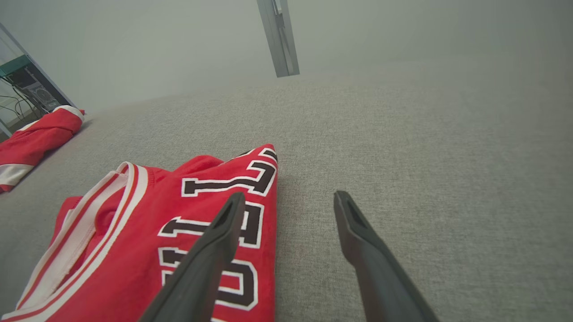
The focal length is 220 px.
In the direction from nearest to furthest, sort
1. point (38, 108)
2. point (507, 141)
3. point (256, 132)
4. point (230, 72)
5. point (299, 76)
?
point (507, 141)
point (256, 132)
point (299, 76)
point (230, 72)
point (38, 108)

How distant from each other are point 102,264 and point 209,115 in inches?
8.69

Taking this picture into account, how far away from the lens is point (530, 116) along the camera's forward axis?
0.600 feet

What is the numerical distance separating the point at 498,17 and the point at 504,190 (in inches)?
21.98

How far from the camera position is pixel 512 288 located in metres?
0.109

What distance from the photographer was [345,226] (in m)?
0.085

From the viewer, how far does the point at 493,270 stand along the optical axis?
116 millimetres

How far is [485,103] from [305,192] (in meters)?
0.197

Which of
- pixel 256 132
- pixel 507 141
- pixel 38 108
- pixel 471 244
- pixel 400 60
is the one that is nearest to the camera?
pixel 471 244

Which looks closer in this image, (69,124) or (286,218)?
(286,218)

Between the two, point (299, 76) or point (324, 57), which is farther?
point (324, 57)

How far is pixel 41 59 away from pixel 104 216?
43.37 inches

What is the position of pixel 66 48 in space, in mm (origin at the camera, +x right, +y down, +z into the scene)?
(-765, -458, 728)

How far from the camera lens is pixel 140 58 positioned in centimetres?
70.3

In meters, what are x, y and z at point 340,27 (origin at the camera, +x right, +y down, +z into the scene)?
(0.133, -0.371, 0.534)

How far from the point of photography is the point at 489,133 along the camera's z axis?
17.8 cm

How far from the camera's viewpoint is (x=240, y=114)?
0.287 meters

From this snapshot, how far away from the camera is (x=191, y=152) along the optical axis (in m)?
0.248

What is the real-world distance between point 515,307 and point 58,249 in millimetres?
297

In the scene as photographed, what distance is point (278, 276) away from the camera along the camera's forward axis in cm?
14.0

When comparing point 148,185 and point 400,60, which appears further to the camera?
point 400,60

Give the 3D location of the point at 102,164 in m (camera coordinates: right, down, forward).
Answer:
(-0.235, -0.019, 0.278)

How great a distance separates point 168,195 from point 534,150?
267mm
